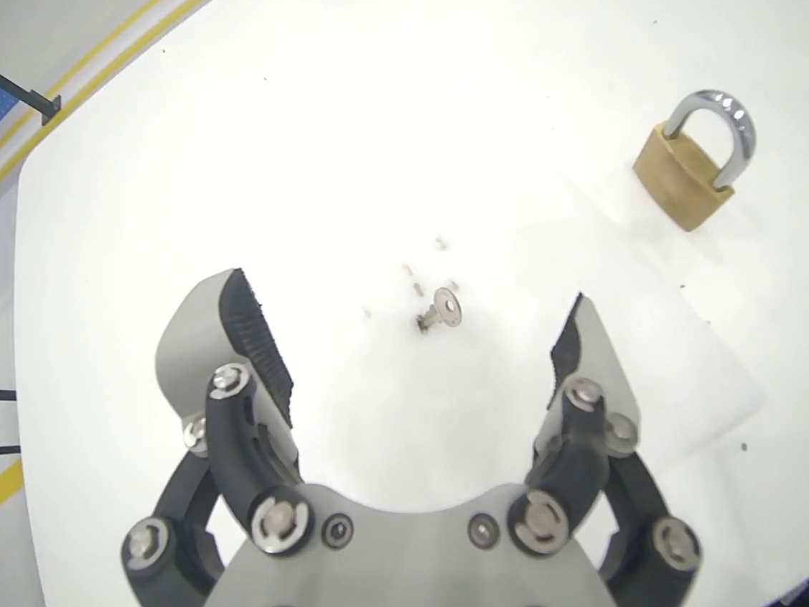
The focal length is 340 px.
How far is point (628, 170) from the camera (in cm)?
18.0
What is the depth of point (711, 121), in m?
0.177
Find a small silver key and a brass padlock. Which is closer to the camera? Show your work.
Small silver key: pixel (445, 310), depth ≈ 18.1 cm
Brass padlock: pixel (678, 174), depth ≈ 14.6 cm
Depths: 14.6 < 18.1
Closer to the camera: brass padlock
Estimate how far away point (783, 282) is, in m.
0.150
